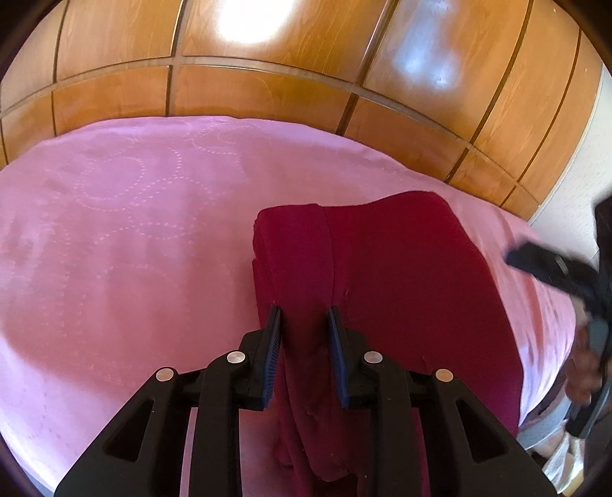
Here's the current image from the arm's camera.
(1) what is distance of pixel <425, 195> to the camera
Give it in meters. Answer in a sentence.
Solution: Pixel <425, 195> sits 0.213 m from the camera.
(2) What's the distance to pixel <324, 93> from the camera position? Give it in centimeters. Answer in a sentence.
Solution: Pixel <324, 93> has a depth from the camera of 40.4 cm.
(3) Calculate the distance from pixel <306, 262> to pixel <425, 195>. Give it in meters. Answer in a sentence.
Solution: The estimated distance from pixel <425, 195> to pixel <306, 262> is 0.157 m.
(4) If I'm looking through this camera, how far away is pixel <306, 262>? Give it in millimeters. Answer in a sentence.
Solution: The camera sees pixel <306, 262> at a depth of 137 mm.
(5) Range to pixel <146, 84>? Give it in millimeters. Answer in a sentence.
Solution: Looking through the camera, pixel <146, 84> is about 304 mm away.
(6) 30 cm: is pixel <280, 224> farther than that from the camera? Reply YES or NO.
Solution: NO
